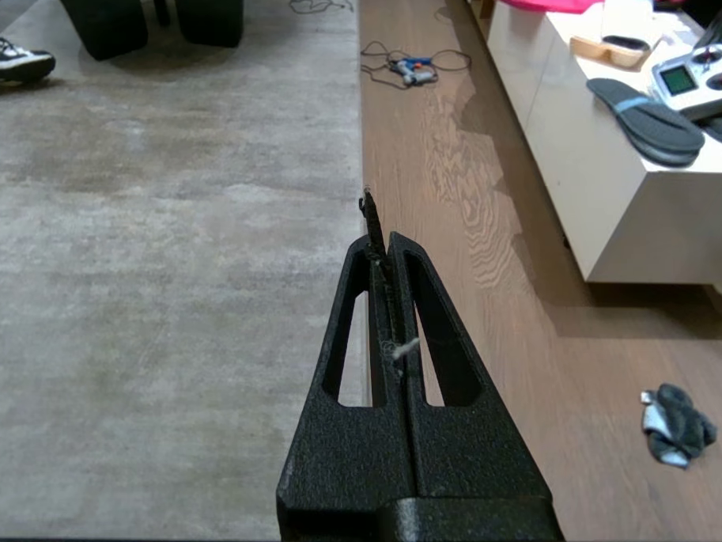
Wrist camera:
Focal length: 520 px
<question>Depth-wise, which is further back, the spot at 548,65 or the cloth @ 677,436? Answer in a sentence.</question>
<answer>Ranking the spot at 548,65 and the cloth @ 677,436 by depth, the farther comes out as the spot at 548,65.</answer>
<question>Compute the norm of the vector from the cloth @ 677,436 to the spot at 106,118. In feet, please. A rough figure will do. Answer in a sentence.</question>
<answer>The straight-line distance between the cloth @ 677,436 and the spot at 106,118 is 6 feet.</answer>
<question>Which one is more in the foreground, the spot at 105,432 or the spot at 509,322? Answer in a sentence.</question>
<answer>For the spot at 105,432 versus the spot at 509,322, closer to the camera is the spot at 105,432.</answer>
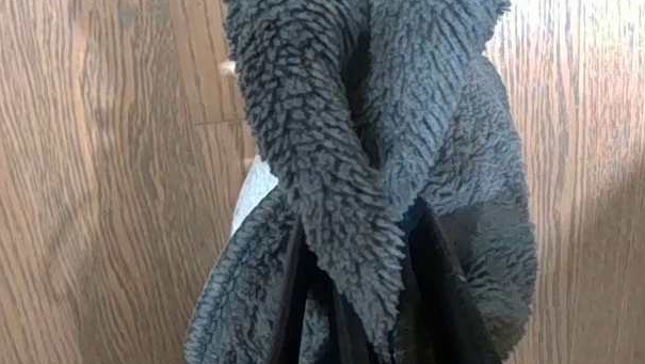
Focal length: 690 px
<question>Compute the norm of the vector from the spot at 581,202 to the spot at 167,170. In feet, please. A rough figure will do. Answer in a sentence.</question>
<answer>The straight-line distance between the spot at 581,202 and the spot at 167,170 is 1 foot.</answer>
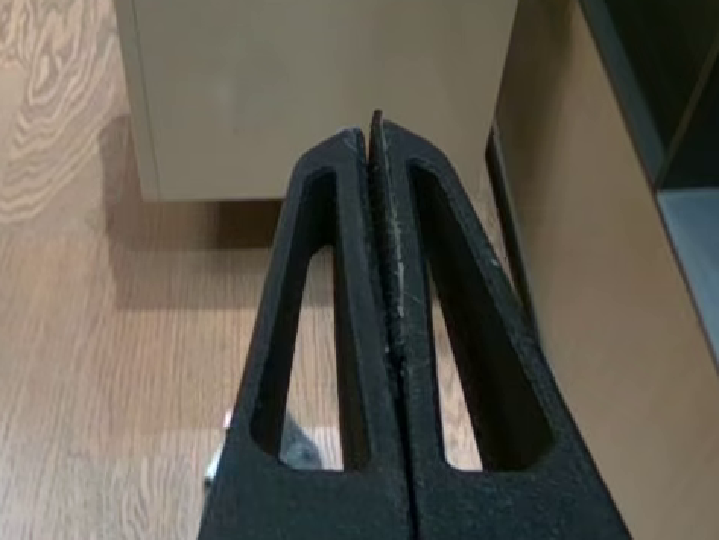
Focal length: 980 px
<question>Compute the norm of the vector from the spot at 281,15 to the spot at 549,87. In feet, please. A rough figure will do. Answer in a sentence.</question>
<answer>The straight-line distance between the spot at 281,15 and the spot at 549,87 is 1 foot.</answer>
